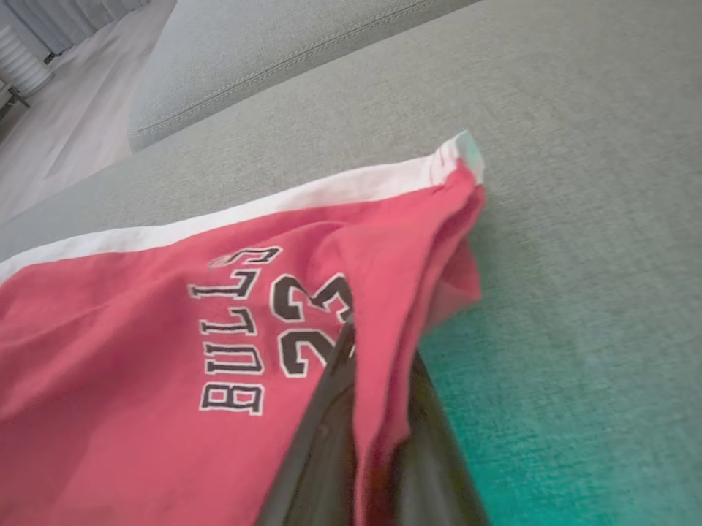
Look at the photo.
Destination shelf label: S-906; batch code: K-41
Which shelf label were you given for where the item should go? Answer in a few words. Shelf S-906
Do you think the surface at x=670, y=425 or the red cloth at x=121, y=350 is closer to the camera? surface at x=670, y=425
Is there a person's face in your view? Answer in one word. No
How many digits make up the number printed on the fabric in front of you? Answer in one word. Two
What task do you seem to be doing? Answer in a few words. Folding or picking up clothing
